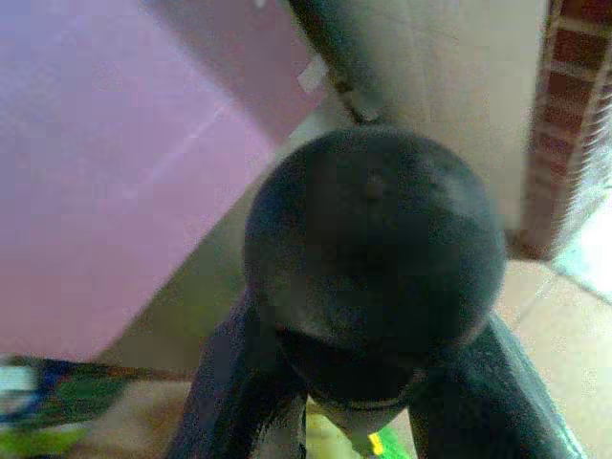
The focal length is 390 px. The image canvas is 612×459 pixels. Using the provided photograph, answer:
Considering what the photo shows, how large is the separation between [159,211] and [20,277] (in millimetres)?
155

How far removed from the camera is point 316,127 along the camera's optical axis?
21.96 inches

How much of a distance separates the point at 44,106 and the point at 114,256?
0.191 metres

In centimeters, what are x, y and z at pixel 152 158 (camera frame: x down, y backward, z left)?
(-7.8, -42.0, 16.8)

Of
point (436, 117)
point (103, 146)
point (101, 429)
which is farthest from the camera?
point (101, 429)

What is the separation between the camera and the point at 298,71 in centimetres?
48.1

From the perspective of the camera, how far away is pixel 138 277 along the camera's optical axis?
50.3 centimetres

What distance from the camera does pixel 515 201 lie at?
0.580m

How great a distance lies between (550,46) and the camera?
0.319m

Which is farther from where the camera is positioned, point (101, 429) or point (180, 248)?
point (101, 429)

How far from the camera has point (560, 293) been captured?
2.269 feet

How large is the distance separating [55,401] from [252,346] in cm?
105.9

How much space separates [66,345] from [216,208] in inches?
10.25

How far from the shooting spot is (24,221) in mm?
376

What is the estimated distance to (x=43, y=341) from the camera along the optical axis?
47.4cm

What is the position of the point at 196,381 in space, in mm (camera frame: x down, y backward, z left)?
(25, -64, 18)

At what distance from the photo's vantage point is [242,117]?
0.462 meters

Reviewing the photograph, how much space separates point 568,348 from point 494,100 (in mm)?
476

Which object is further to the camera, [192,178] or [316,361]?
[192,178]

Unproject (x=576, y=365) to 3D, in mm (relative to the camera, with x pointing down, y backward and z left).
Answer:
(225, -647, -449)

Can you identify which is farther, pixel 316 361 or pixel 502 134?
pixel 502 134

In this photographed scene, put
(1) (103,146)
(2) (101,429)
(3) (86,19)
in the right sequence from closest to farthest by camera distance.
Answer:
(3) (86,19)
(1) (103,146)
(2) (101,429)
